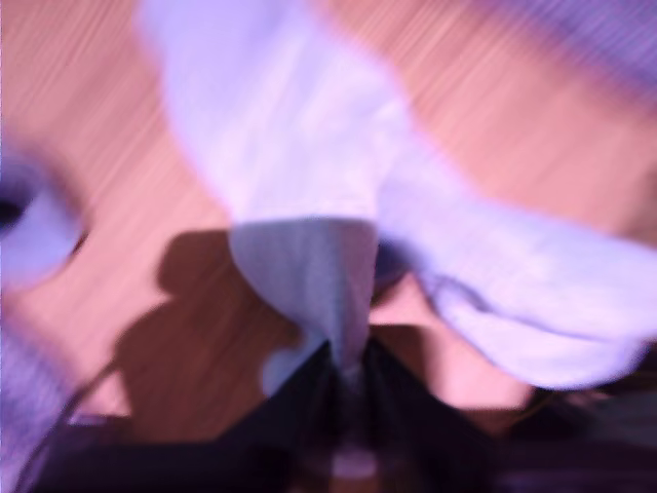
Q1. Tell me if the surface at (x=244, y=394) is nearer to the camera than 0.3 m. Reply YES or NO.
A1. YES

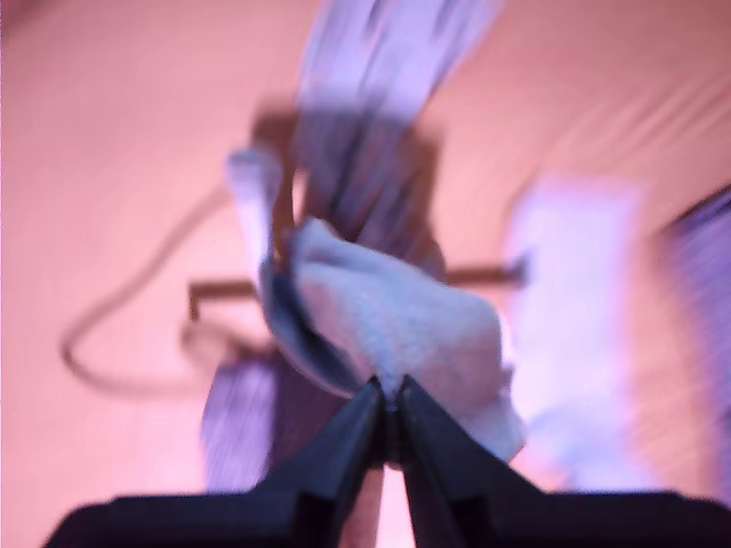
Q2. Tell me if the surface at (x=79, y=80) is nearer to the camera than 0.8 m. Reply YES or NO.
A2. YES

